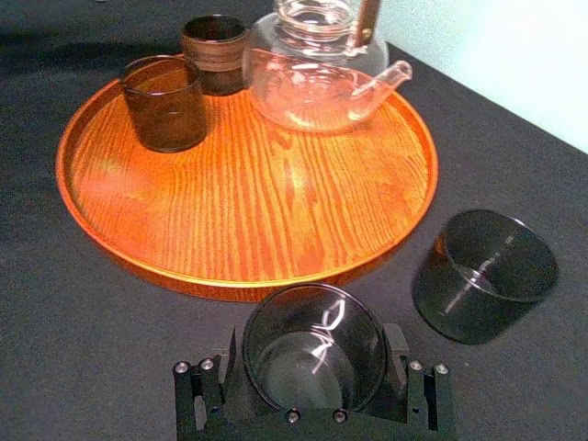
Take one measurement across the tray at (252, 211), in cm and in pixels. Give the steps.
True size ≈ 28.2 cm
Opposite edges: (59, 185), (430, 202)
Apparent size = √((430 − 59)² + (202 − 185)²) = 371 px
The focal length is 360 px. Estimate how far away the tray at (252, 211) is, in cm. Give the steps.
Distance = focal length × true size / apparent size = 360 × 28.2 / 371 = 27.4 cm
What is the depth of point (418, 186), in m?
0.31
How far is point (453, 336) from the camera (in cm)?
22.3
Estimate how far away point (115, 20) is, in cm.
50.9
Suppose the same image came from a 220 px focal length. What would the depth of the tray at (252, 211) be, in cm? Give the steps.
Distance = focal length × true size / apparent size = 220 × 28.2 / 371 = 16.7 cm
